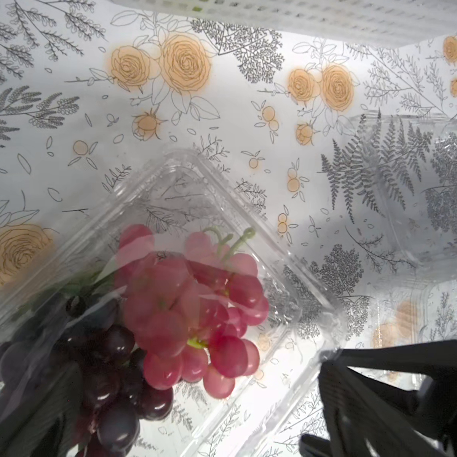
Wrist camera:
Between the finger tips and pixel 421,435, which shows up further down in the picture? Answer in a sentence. Pixel 421,435 is further down in the picture.
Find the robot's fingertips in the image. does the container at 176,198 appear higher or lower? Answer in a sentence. The container at 176,198 is higher in the image.
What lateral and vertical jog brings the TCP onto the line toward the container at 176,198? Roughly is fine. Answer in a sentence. For a straight-on approach to the container at 176,198, shift the end effector 2 cm left and 2 cm up.
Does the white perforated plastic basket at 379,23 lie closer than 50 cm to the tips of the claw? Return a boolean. True
